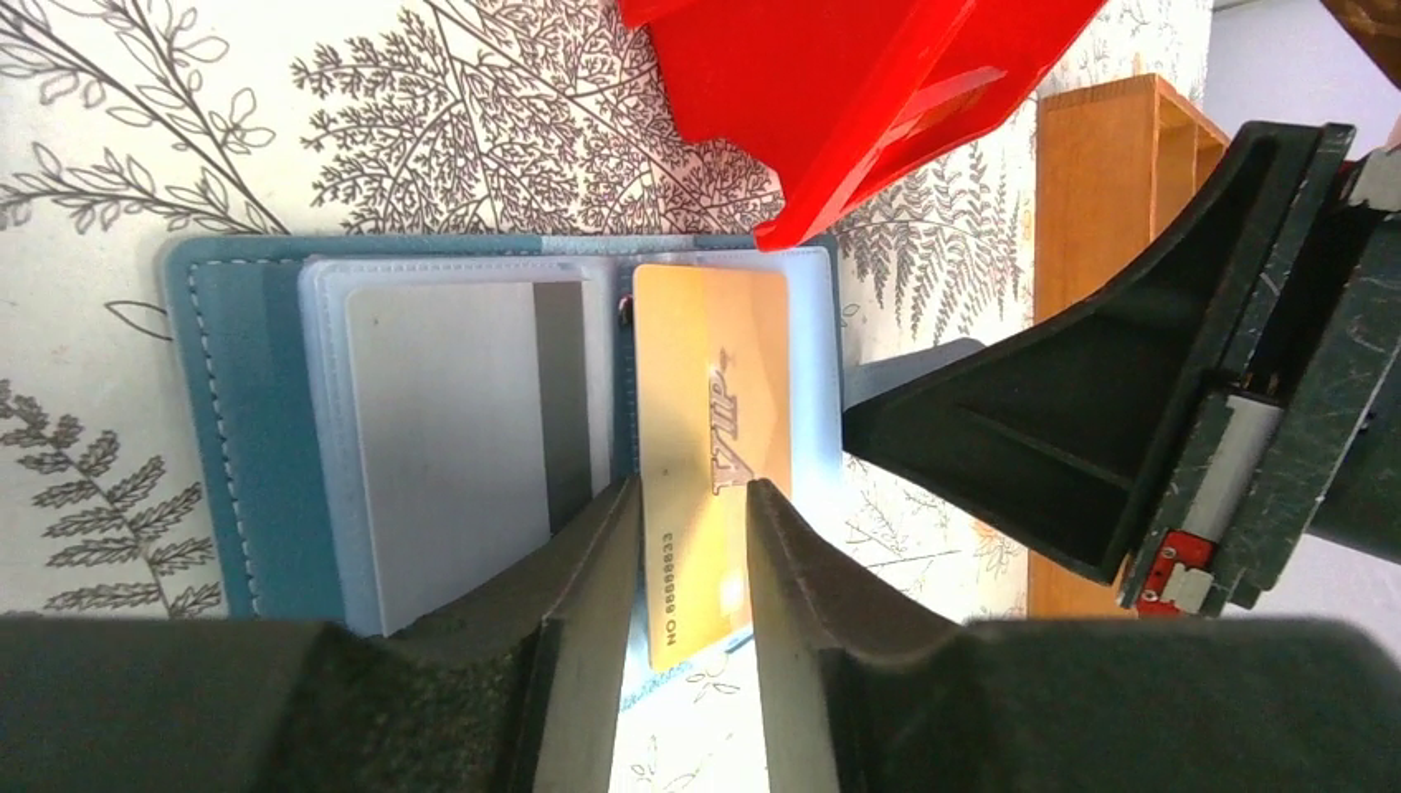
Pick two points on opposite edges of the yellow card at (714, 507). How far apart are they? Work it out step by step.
True size ≈ 8.6 cm
Endpoints: (709, 270), (718, 640)
Size in pixels = sqrt((718 - 709)^2 + (640 - 270)^2) = 370 px
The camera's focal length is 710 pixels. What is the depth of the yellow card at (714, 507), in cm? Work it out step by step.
Depth = focal length * true size / size in pixels = 710 * 8.6 / 370 = 16.5 cm
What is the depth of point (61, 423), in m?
0.089
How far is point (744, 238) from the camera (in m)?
0.180
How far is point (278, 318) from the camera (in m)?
0.098
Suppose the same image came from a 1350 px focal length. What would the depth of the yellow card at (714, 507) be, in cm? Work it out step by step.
Depth = focal length * true size / size in pixels = 1350 * 8.6 / 370 = 31.4 cm
